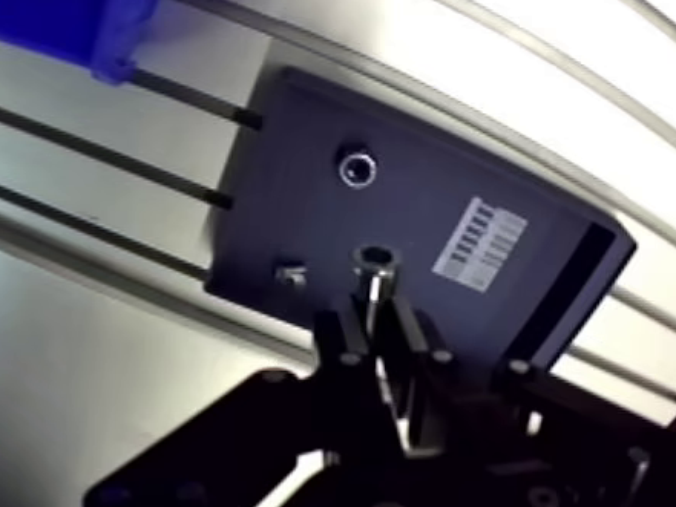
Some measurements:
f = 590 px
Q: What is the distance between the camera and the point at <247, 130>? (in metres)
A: 0.300
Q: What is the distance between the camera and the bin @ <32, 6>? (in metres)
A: 0.247
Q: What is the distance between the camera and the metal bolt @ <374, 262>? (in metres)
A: 0.171
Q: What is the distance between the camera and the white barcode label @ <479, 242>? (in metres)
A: 0.322
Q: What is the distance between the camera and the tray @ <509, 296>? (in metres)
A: 0.340
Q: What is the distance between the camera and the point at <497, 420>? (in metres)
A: 0.108
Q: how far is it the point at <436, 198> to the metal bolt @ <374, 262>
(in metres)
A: 0.149
